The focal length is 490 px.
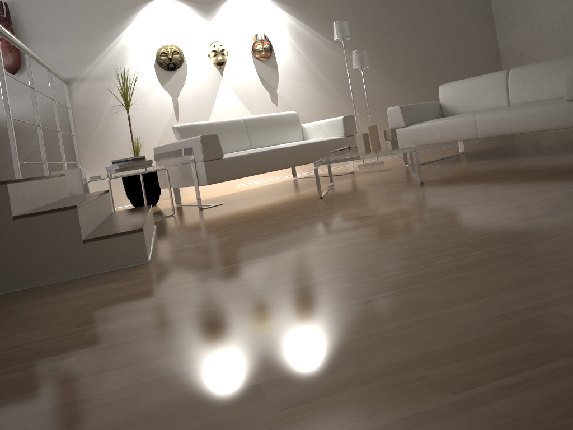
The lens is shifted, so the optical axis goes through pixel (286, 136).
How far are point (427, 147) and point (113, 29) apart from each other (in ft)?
13.4

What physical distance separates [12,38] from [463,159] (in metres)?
3.75

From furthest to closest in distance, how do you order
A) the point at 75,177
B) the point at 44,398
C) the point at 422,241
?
1. the point at 75,177
2. the point at 422,241
3. the point at 44,398

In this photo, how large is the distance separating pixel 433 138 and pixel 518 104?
800 mm

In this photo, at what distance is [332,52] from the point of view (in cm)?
611

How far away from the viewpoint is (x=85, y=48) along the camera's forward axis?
5425mm

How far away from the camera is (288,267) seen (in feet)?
5.41

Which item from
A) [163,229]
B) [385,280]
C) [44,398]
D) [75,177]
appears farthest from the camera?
[75,177]

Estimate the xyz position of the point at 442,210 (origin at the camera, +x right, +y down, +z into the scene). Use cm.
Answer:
(70, 33, 219)

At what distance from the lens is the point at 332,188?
12.6 feet

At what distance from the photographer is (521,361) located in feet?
2.64

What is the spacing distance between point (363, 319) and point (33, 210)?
170cm

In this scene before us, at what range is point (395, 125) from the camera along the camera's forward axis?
461 centimetres

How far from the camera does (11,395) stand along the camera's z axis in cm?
100

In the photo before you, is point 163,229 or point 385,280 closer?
point 385,280

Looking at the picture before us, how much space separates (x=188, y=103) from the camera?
5.66m

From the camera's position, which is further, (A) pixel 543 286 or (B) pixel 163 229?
(B) pixel 163 229

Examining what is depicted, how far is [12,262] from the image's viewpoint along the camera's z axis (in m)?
2.01

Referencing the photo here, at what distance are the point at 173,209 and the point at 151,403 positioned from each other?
3014 mm

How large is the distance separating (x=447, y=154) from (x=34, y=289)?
4.36 m

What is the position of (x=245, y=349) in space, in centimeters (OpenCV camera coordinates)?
(-9, 45, 104)

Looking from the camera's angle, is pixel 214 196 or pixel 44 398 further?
pixel 214 196

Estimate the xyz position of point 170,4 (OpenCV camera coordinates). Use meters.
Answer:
(-1.34, -1.53, 5.67)
